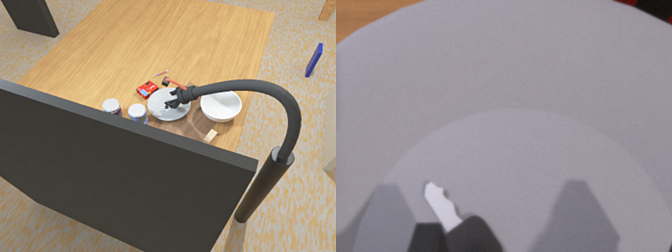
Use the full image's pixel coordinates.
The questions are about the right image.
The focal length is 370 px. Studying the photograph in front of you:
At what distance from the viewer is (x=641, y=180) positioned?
0.443ft

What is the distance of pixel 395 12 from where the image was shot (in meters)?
0.140

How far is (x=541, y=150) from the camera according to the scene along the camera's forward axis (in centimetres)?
13.9

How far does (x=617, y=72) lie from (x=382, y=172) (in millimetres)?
95

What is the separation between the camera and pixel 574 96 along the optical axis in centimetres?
14.2

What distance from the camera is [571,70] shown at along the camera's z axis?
141mm

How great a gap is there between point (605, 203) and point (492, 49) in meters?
0.071

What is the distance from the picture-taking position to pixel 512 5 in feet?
0.461

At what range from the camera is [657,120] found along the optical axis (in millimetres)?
135

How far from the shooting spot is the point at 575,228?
131 millimetres

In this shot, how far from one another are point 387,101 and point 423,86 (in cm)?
1.4

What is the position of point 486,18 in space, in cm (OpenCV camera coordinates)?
(-0.7, -4.1, 14.1)

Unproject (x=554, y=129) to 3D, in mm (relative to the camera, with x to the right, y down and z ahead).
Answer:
(19, 1, 142)

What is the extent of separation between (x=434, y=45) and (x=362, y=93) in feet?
0.104
